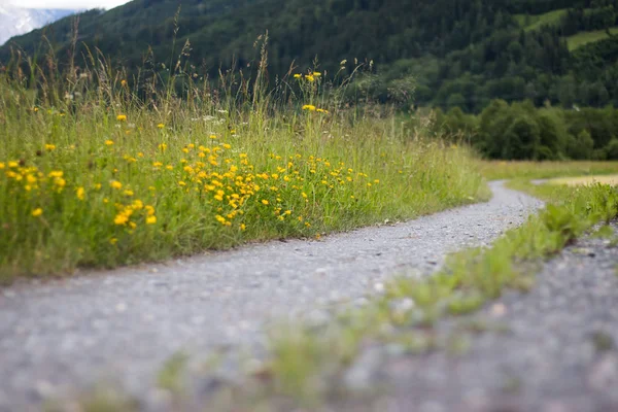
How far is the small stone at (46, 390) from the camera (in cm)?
240.9
